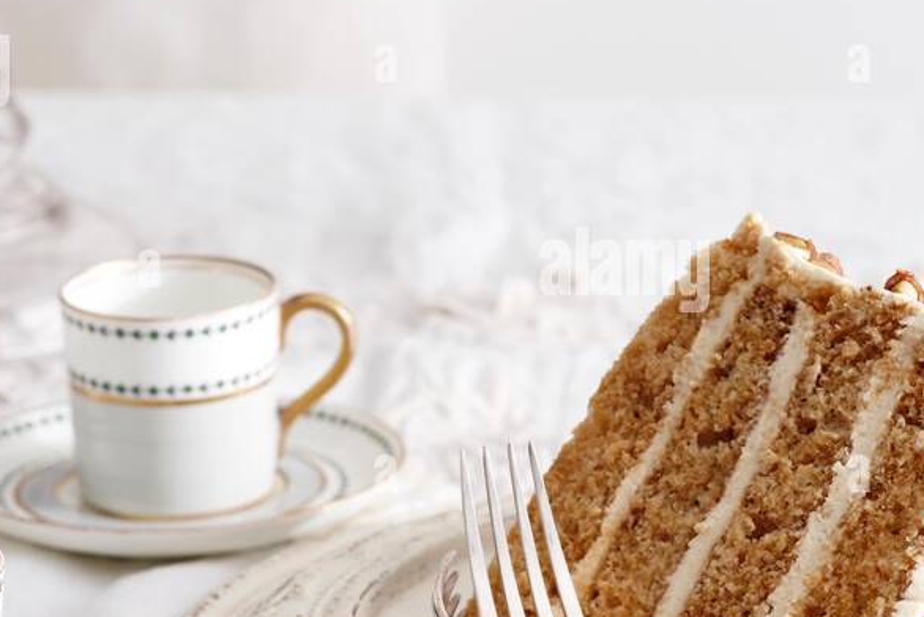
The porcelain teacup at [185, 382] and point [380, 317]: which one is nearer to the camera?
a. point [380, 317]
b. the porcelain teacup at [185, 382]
b
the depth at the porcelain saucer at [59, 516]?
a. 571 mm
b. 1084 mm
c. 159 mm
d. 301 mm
b
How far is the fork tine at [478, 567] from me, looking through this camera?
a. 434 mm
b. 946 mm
b
